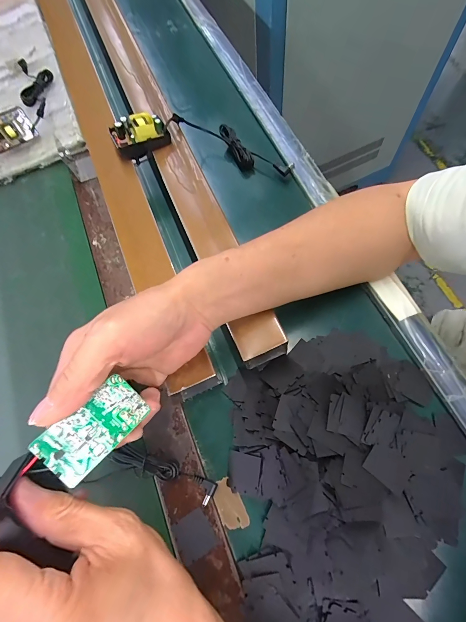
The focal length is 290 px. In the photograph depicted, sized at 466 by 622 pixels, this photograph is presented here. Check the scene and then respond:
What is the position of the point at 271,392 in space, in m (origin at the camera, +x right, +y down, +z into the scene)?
(0.041, 0.087, 0.300)

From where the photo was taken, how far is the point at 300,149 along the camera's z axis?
423 mm

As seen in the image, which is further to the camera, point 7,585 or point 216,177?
point 216,177

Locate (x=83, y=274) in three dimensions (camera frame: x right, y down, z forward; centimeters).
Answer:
(-19.9, -4.7, 40.0)

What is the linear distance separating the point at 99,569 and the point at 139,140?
16.75 inches

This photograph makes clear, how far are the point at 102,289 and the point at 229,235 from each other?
0.603 feet

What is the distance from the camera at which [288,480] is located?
0.257m

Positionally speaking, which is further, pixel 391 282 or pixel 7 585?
pixel 391 282

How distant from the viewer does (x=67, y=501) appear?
0.571 feet

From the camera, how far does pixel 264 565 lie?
0.822ft

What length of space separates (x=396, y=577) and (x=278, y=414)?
0.165 m

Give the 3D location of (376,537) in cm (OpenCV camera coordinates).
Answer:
(12.6, 19.8, 24.1)

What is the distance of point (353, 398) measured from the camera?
0.908 ft

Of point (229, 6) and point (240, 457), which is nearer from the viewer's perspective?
point (240, 457)

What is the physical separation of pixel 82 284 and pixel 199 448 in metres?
0.260

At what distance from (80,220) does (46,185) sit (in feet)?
0.327

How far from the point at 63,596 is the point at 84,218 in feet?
1.407

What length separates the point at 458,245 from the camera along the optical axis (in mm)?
259

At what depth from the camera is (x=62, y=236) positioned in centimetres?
43.2

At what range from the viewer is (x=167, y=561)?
0.584 feet

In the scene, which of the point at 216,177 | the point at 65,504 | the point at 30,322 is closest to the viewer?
the point at 65,504

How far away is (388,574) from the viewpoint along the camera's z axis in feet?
0.773

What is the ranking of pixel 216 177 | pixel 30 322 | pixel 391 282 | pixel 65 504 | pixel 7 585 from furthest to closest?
pixel 216 177, pixel 30 322, pixel 391 282, pixel 65 504, pixel 7 585
